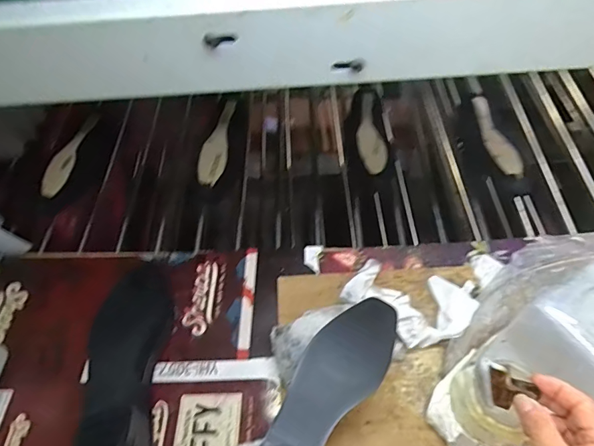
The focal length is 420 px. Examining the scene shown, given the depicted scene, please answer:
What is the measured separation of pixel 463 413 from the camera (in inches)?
16.41

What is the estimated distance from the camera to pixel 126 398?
0.434 meters

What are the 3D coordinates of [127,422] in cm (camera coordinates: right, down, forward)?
(-16.6, 19.4, 41.1)

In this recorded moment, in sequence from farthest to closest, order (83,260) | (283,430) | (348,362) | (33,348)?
(83,260)
(33,348)
(348,362)
(283,430)

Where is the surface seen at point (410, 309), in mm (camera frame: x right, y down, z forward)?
(138, 105, 512)

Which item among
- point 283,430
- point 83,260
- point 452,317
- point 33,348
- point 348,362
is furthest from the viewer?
point 83,260

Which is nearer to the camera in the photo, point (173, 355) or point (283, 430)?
point (283, 430)

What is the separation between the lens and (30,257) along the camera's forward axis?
25.67 inches

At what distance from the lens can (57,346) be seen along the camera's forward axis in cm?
56.6

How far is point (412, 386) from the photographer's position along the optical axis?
47.8 centimetres

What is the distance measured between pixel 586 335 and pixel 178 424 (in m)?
0.428

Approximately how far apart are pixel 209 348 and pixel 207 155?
0.329 m

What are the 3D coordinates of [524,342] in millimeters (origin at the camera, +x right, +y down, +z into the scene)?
(229, 120, 422)

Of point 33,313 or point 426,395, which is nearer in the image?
point 426,395

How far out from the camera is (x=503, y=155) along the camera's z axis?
653mm

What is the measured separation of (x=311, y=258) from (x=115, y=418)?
0.301 m

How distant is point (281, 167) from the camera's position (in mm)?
1097

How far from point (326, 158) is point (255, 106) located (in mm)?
323

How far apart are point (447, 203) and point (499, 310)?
565 millimetres

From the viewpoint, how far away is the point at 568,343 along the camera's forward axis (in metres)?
0.373

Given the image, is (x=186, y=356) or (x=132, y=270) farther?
(x=132, y=270)

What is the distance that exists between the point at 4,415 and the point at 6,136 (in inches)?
20.12

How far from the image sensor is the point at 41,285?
2.050ft
